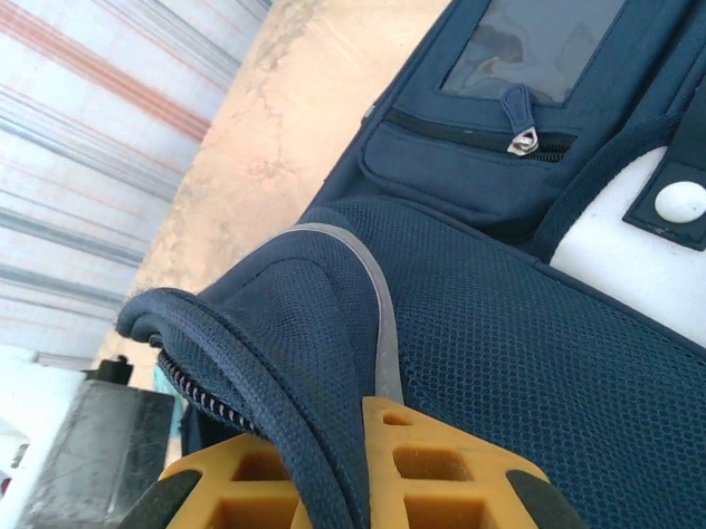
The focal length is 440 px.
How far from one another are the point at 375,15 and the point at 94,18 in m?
0.362

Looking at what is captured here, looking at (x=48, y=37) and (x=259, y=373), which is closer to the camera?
(x=259, y=373)

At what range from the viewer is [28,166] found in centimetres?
55.3

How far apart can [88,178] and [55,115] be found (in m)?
0.086

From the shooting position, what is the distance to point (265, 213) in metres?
0.459

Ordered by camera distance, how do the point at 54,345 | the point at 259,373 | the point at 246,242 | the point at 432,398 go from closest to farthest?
the point at 259,373
the point at 432,398
the point at 246,242
the point at 54,345

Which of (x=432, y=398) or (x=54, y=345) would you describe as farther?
(x=54, y=345)

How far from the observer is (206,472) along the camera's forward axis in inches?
2.49

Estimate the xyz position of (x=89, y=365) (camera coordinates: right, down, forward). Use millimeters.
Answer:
(-420, 162, 694)

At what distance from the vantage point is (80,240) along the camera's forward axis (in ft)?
2.038

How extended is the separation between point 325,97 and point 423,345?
377mm

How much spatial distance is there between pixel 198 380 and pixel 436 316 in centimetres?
8.8

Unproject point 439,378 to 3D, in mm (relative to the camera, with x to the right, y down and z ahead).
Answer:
(25, 34, 128)

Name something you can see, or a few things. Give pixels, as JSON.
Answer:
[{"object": "snap button", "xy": [681, 201]}]

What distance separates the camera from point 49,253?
1.979ft

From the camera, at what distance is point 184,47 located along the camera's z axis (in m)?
0.608

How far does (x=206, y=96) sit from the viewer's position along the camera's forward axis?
650 millimetres

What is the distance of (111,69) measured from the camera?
22.35 inches
